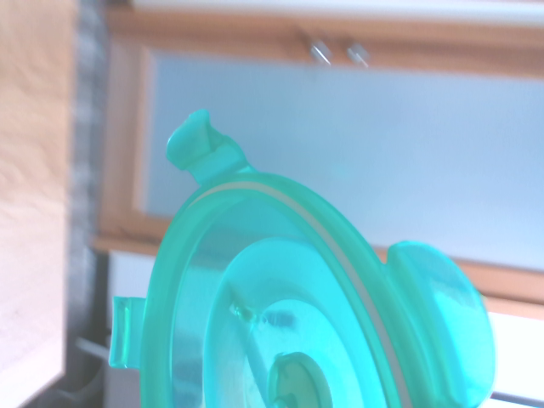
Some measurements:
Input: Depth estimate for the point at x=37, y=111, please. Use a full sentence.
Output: From the viewpoint of this photo, the point at x=37, y=111 is 40.2 centimeters away.
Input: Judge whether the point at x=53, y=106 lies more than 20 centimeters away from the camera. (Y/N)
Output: Y
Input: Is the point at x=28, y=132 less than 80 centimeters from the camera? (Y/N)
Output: Y
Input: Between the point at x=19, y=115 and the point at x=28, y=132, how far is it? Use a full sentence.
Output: The estimated distance from the point at x=19, y=115 to the point at x=28, y=132 is 1.6 centimeters.
